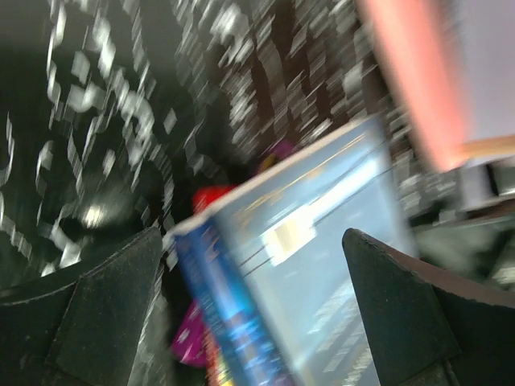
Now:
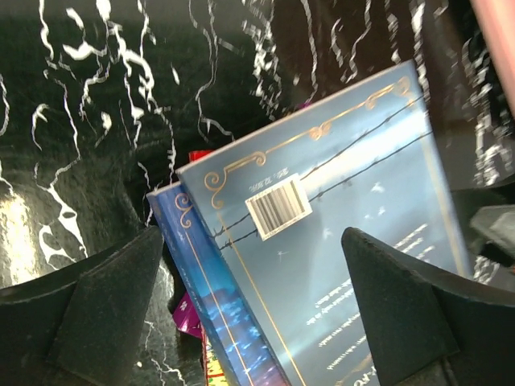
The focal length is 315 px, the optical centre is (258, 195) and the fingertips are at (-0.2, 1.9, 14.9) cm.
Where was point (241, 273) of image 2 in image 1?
[262, 295]
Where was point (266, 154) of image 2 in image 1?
[280, 192]
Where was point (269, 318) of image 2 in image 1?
[281, 332]
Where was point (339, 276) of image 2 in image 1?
[331, 291]
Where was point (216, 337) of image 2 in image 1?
[234, 356]
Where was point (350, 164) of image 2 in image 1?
[333, 199]
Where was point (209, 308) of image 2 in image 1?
[229, 330]
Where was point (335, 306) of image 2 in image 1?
[330, 316]
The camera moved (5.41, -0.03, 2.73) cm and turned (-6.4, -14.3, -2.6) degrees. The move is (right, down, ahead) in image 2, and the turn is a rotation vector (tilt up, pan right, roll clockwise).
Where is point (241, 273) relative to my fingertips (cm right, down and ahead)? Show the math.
Match in image 1: (262, 295)
Lens distortion: small
Corrected for the turn = (262, 295) rotated by (6.4, 14.3, 2.6) degrees = (337, 262)
Shift in x = 337 - 241 = 96 px
Pixels from centre = 337 - 258 = 79 px
Depth = (focal length * move right - pixels from centre * move ahead) / shift = (315 * 5.41 - 79 * 2.73) / 96 = (1704.15 - 215.67) / 96 = 1488.48 / 96 = 15.5 cm
Right of the camera = (x - centre x) * depth / focal length = (241 - 258) * 15.5 / 315 = -0.8 cm
Down from the camera = (y - centre y) * depth / focal length = (273 - 195) * 15.5 / 315 = 3.8 cm
From the fingertips = (right, down, depth) - fingertips = (-0.8, 3.8, 15.5) - (-0.2, 1.9, 14.9) = (-0.6, 1.9, 0.6) cm
Would the fingertips close on that exact spot? maybe
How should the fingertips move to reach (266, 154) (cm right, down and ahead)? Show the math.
Match in image 1: (280, 192)
Lens distortion: small
Corrected for the turn = (280, 192) rotated by (6.4, 14.3, 2.6) degrees = (364, 158)
Shift in x = 364 - 266 = 98 px
Pixels from centre = 364 - 258 = 106 px
Depth = (focal length * move right - pixels from centre * move ahead) / shift = (315 * 5.41 - 106 * 2.73) / 98 = (1704.15 - 289.38) / 98 = 1414.77 / 98 = 14.4 cm
Right of the camera = (x - centre x) * depth / focal length = (266 - 258) * 14.4 / 315 = 0.4 cm
Down from the camera = (y - centre y) * depth / focal length = (154 - 195) * 14.4 / 315 = -1.9 cm
From the fingertips = (right, down, depth) - fingertips = (0.4, -1.9, 14.4) - (-0.2, 1.9, 14.9) = (0.6, -3.8, -0.5) cm
Would the fingertips close on that exact spot? no
